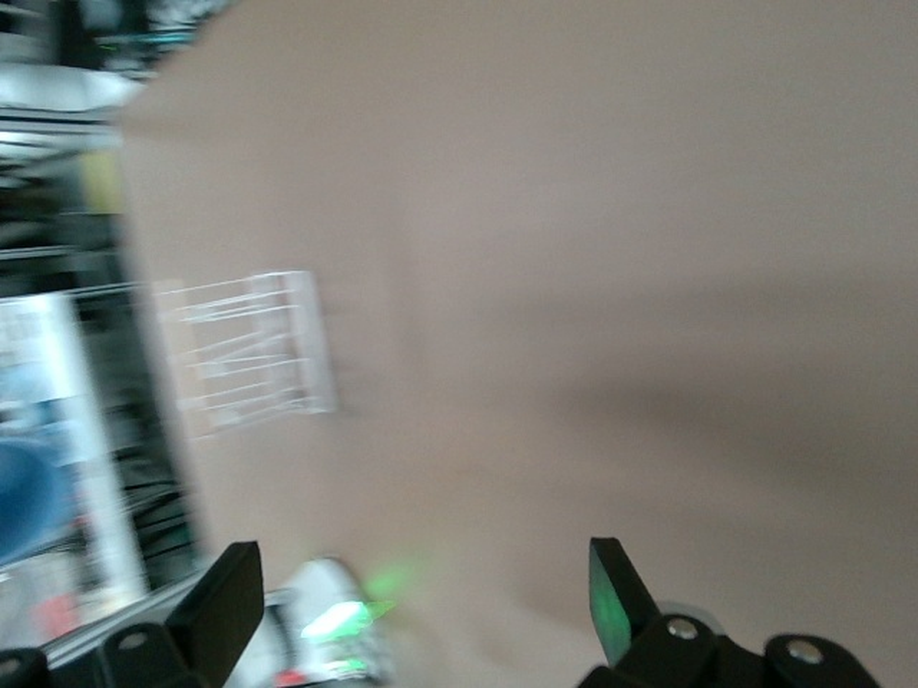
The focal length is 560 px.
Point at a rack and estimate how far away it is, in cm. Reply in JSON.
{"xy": [247, 354], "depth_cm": 107.4}
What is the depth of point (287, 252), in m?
0.900
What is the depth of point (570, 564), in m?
0.628
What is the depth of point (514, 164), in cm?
55.9
